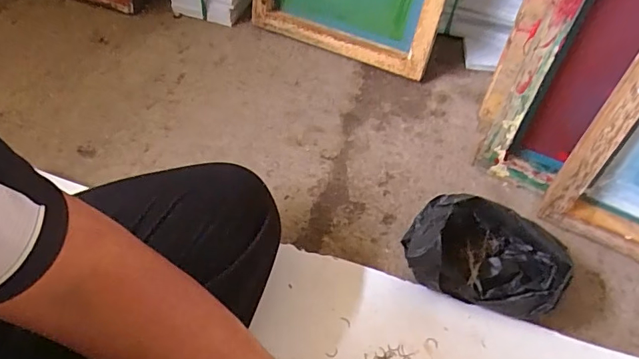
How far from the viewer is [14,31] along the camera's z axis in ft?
3.054

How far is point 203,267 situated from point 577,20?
1.648 feet

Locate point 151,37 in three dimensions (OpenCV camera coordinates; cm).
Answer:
(-34.0, -28.9, 93.2)

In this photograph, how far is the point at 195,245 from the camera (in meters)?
0.476

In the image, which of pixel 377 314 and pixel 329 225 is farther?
pixel 329 225

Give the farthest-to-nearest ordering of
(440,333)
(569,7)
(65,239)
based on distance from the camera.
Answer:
(440,333), (569,7), (65,239)

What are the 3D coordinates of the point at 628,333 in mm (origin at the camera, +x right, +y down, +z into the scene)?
(399, 199, 593)

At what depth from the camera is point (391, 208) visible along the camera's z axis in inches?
27.96

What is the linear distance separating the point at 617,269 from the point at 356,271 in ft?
1.198

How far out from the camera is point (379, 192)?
72.4cm

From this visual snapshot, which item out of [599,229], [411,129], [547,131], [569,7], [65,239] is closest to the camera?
[65,239]

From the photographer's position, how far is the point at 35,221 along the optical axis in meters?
0.281

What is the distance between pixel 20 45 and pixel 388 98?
72.1 cm

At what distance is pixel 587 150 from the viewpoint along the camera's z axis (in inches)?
22.64

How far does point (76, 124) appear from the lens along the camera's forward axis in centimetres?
75.8

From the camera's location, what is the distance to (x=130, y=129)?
77.6 cm

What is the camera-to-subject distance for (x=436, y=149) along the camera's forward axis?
77.6 centimetres

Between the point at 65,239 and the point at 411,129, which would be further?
the point at 411,129

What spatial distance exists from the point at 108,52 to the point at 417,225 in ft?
2.227

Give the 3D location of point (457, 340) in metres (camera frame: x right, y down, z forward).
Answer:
(0.173, 0.202, 0.576)

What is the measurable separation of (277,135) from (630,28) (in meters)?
0.517

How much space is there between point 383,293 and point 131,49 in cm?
67.5

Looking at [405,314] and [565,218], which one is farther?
[565,218]
